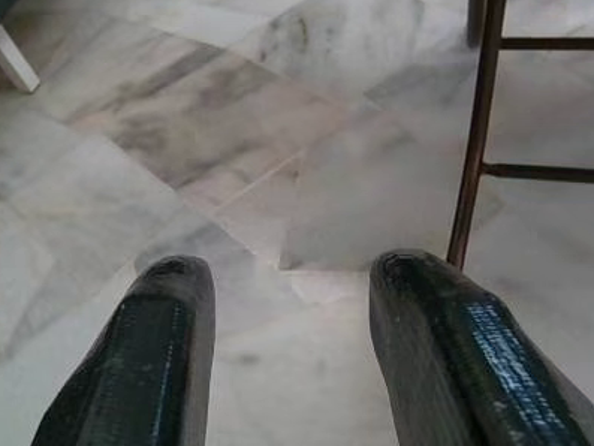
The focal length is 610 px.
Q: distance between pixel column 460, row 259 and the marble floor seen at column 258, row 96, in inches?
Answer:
20.8 in
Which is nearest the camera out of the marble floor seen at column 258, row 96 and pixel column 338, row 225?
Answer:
pixel column 338, row 225
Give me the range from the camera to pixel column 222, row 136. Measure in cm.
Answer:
109.9 cm
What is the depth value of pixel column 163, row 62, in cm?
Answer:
126.3 cm
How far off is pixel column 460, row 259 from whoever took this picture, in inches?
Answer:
31.4 in
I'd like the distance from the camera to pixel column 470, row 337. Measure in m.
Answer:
0.069 m
